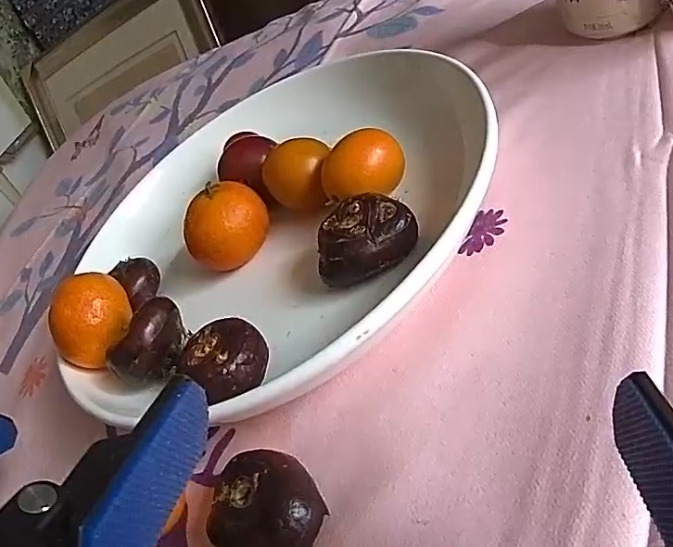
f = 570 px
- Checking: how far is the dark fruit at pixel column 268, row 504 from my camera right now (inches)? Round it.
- roughly 7 inches
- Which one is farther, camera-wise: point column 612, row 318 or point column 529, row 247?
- point column 529, row 247
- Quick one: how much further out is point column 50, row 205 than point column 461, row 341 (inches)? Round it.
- roughly 14 inches
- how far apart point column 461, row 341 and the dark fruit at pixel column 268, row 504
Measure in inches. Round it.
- roughly 4 inches
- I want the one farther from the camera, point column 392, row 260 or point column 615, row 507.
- point column 392, row 260
